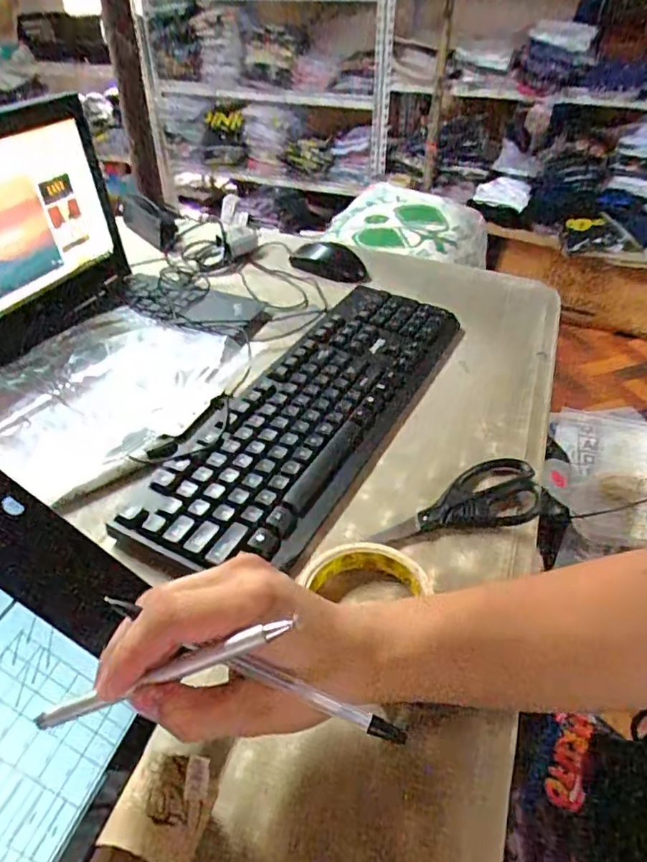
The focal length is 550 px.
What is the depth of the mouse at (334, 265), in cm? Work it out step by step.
Endpoints: (291, 254), (369, 281)
Real size: about 11.4 cm
Size in pixels = sqrt((369 - 291)^2 + (281 - 254)^2) = 83 px
Distance from the camera = focal length * real size / size in pixels = 550 * 11.4 / 83 = 75.5 cm
